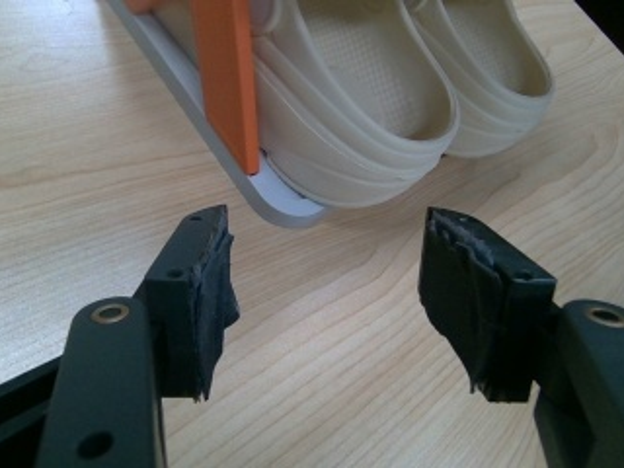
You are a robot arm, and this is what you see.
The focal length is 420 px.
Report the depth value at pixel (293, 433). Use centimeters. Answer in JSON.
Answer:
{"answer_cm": 16.7}
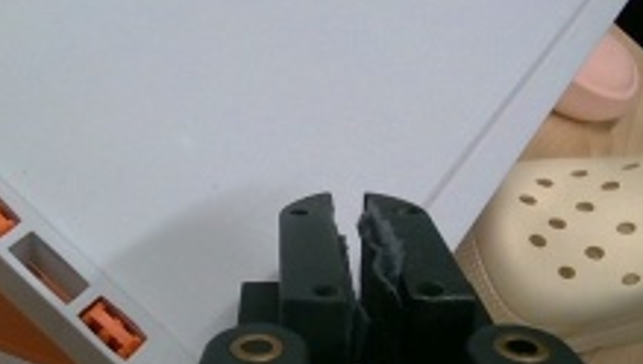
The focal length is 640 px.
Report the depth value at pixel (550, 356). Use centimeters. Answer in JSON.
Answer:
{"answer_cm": 7.0}
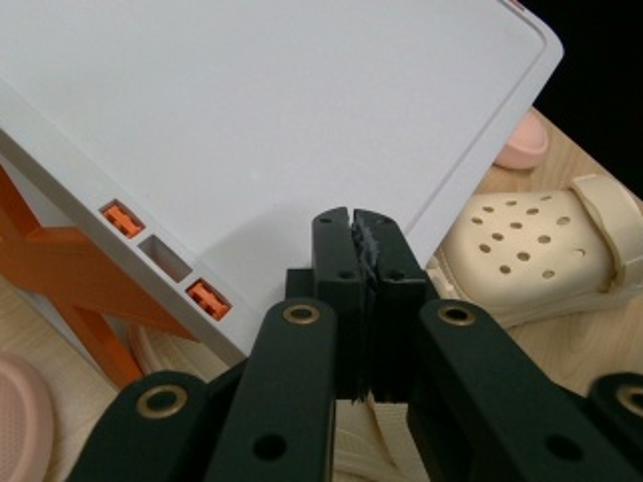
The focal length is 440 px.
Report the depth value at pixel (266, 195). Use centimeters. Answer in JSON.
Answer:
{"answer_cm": 11.8}
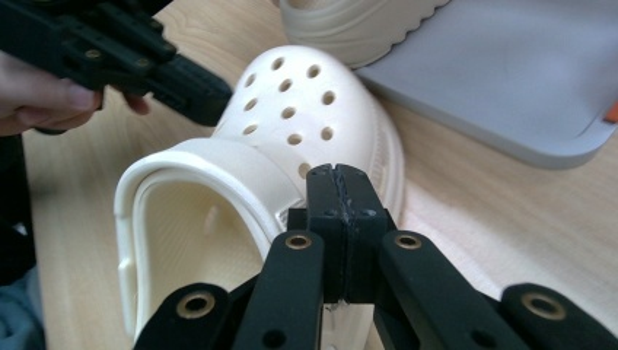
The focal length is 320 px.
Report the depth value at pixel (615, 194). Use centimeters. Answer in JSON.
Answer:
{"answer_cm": 15.0}
